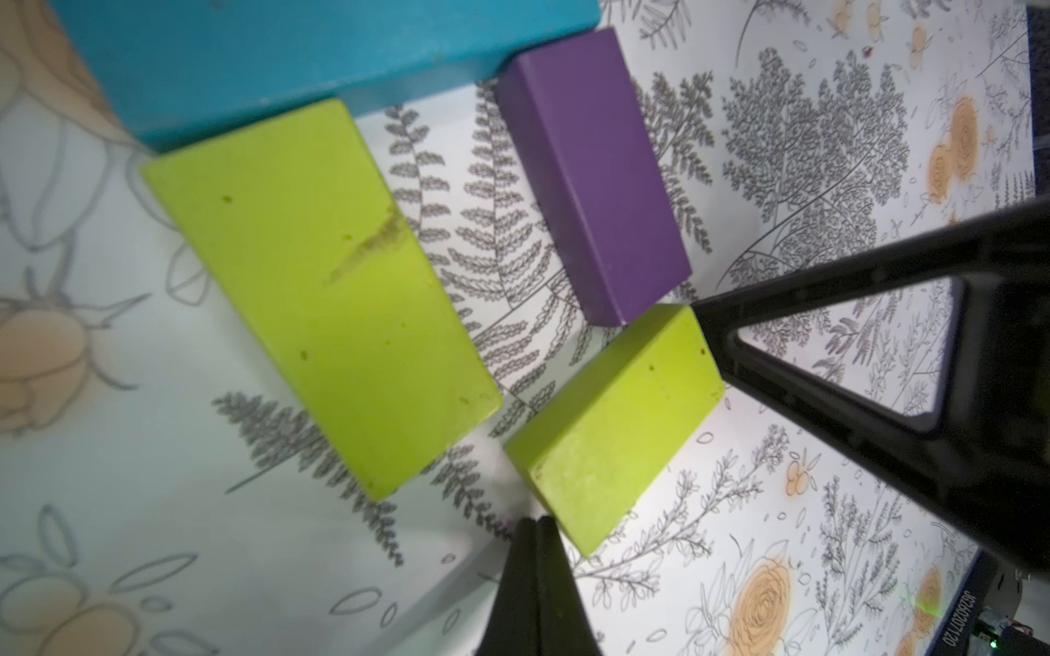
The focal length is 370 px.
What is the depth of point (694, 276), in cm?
12.1
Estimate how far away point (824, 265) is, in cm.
9.1
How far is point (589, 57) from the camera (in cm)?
8.2
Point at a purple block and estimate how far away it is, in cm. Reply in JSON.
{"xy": [566, 99], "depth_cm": 8.0}
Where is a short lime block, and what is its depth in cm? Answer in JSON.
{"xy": [596, 447], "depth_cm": 8.6}
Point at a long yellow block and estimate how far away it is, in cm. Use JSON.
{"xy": [275, 197], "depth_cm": 5.7}
